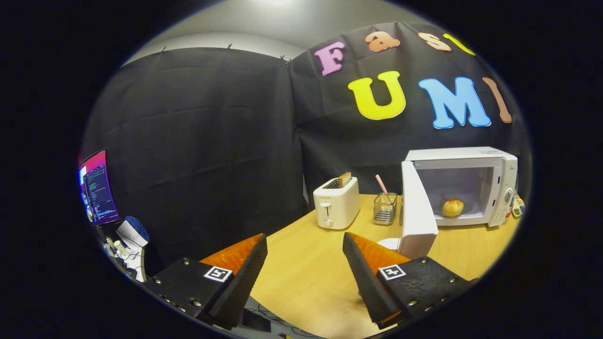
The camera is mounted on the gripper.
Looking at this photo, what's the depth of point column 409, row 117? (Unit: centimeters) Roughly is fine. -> 57 centimeters
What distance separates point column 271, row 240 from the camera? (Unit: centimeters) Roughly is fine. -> 49 centimeters
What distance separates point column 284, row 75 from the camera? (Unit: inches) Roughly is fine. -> 36 inches
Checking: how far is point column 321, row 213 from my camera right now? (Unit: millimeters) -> 515 millimeters
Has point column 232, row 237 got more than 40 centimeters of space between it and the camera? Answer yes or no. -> Yes
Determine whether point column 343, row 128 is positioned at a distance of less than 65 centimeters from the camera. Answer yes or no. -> No
